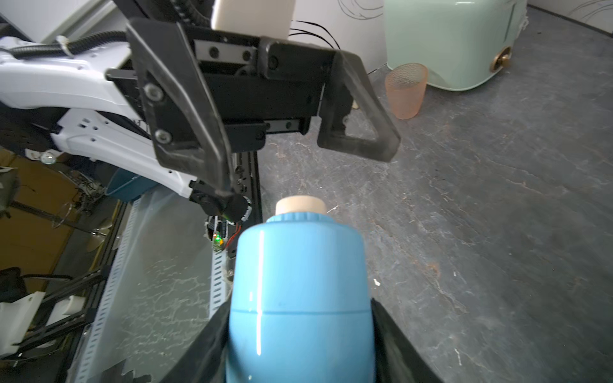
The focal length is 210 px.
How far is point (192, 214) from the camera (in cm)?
59.8
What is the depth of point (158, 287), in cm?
51.3
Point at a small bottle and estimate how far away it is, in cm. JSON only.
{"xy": [301, 315], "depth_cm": 6.6}
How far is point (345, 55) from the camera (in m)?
0.147
